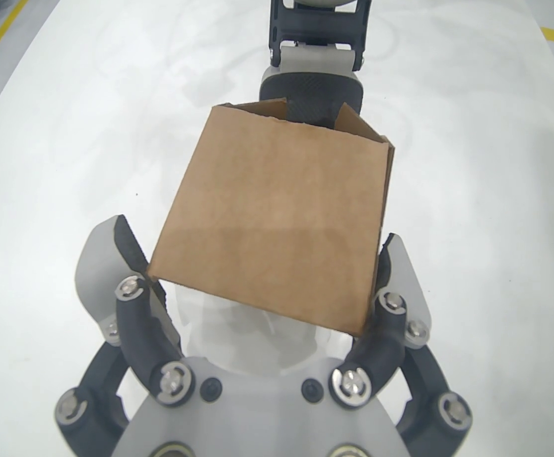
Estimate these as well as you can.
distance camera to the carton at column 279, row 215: 9.0 centimetres
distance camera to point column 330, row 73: 12.2 centimetres
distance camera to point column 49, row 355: 14.5 centimetres
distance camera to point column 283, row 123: 10.4 centimetres
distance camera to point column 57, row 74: 21.2 centimetres
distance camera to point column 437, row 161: 19.1 centimetres
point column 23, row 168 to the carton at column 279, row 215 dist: 24.7 centimetres
